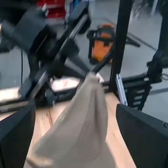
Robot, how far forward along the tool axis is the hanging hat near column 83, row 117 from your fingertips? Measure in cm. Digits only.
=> 9
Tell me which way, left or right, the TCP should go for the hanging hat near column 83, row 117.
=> right
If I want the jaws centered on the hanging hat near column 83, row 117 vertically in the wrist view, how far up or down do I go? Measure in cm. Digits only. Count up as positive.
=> -6
